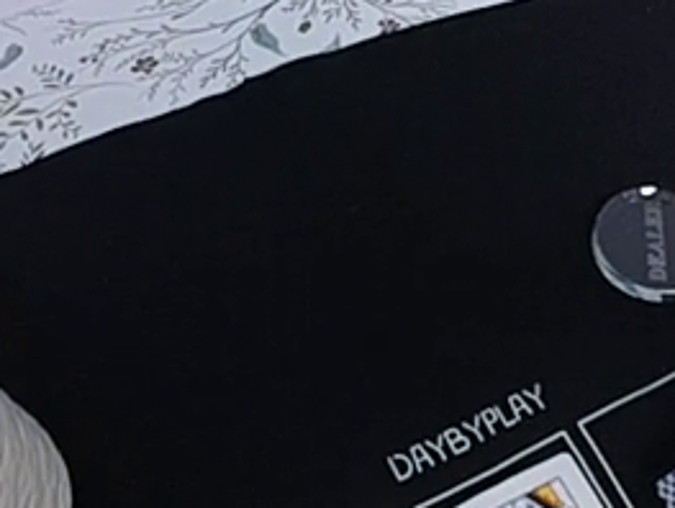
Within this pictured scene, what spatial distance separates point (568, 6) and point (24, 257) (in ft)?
1.111

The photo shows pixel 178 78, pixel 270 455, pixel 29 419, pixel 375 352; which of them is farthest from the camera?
pixel 178 78

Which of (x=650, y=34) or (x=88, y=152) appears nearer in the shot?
(x=88, y=152)

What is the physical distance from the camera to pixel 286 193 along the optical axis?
1.407 feet

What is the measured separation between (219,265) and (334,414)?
0.304 feet

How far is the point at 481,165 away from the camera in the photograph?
1.417 feet

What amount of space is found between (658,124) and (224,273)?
0.240m

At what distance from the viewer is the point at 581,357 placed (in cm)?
37.2

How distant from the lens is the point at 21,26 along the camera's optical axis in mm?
513

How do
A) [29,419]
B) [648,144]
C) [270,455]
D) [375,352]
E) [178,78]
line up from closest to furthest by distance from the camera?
[29,419] → [270,455] → [375,352] → [648,144] → [178,78]

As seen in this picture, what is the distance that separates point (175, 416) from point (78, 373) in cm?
5.1

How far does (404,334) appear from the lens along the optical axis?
0.384 m

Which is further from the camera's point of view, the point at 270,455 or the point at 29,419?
the point at 270,455

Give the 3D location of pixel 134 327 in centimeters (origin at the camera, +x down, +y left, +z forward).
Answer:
(3.4, 9.2, 39.2)

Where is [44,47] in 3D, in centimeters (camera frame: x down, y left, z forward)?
(-12.2, 17.9, 50.0)

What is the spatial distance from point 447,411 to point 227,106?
8.11 inches

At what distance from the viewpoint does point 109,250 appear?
1.364ft

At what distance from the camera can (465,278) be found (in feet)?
1.303

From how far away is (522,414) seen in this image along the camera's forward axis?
1.176 feet

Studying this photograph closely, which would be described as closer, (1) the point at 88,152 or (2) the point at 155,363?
(2) the point at 155,363

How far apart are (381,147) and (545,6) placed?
14.8 cm

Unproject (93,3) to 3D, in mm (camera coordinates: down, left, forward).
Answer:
(-155, 156, 521)

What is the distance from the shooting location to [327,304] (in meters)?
0.394
